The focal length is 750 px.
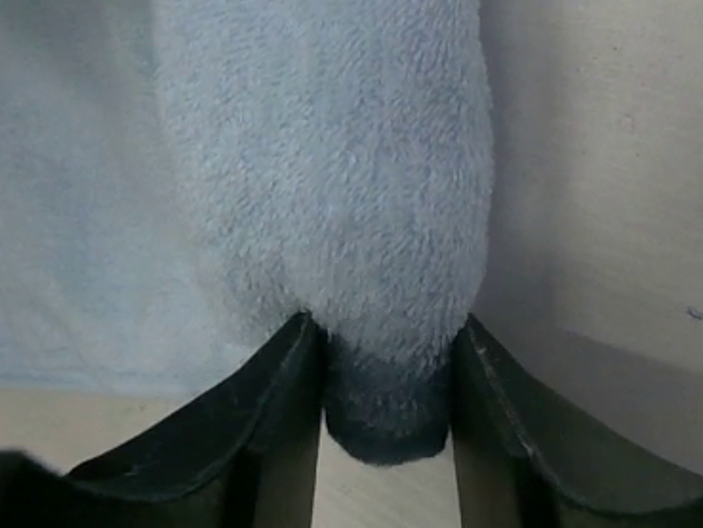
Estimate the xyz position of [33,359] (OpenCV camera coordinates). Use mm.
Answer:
(-94, 28, 228)

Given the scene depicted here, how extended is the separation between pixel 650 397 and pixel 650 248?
2.9 centimetres

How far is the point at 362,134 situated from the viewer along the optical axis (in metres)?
0.132

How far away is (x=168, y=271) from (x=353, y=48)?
8.6 centimetres

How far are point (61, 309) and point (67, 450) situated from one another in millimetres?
64

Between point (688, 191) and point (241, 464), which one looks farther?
point (688, 191)

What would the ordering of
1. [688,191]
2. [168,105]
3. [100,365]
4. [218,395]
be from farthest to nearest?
[100,365], [168,105], [688,191], [218,395]

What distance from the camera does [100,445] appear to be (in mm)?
242

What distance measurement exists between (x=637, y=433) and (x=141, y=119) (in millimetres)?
131

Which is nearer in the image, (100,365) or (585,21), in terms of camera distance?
(585,21)

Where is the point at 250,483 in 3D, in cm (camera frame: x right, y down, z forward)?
(-1.0, 2.1, 7.2)

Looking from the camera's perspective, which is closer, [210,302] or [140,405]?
[210,302]

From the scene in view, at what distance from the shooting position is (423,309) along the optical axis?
135 mm

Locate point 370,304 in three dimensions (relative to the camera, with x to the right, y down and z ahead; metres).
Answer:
(0.004, 0.007, 0.135)

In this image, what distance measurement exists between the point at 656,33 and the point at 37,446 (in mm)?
235

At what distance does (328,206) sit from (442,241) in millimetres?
21

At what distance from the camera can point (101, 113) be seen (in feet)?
0.621

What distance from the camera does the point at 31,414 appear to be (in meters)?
0.261

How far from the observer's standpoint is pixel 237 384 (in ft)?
0.349

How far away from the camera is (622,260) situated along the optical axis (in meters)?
0.135

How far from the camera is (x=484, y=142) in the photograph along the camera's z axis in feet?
0.444

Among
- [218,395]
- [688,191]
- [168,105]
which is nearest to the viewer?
[218,395]

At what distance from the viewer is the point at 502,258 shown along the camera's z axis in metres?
0.149
